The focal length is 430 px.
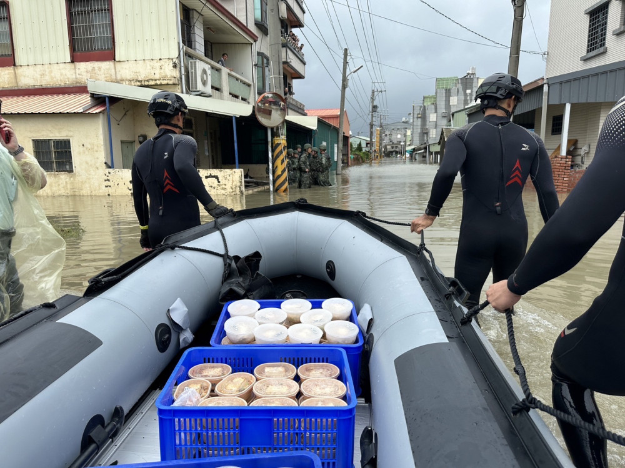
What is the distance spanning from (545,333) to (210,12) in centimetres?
1526

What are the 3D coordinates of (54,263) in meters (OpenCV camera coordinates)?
(-1.80, 0.21, 2.98)

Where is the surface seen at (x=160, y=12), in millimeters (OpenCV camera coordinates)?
(-4746, -6948, 13383)

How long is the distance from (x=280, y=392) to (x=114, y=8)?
15.4m

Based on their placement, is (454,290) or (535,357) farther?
(535,357)

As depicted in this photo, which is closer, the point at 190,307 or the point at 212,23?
the point at 190,307

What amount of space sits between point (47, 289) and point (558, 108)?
18.1 meters

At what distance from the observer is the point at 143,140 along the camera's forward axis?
45.0 feet

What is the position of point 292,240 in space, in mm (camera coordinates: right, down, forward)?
(-168, 53, 3645)

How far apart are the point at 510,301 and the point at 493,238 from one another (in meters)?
1.43

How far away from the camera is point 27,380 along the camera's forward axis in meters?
1.52

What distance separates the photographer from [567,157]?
11.4 metres

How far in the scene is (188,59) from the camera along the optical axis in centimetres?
1399

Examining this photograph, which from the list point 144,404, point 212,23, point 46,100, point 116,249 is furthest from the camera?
point 212,23

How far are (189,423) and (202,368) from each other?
43 cm

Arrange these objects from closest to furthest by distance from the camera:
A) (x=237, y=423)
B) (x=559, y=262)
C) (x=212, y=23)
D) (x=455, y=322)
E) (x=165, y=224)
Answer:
1. (x=559, y=262)
2. (x=237, y=423)
3. (x=455, y=322)
4. (x=165, y=224)
5. (x=212, y=23)

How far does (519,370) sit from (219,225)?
7.75 ft

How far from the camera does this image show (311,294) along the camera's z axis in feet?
12.1

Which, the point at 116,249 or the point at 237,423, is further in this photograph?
the point at 116,249

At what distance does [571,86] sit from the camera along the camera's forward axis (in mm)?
11547

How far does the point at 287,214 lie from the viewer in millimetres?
3744

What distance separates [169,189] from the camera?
308 cm

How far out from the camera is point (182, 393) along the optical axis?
169 centimetres
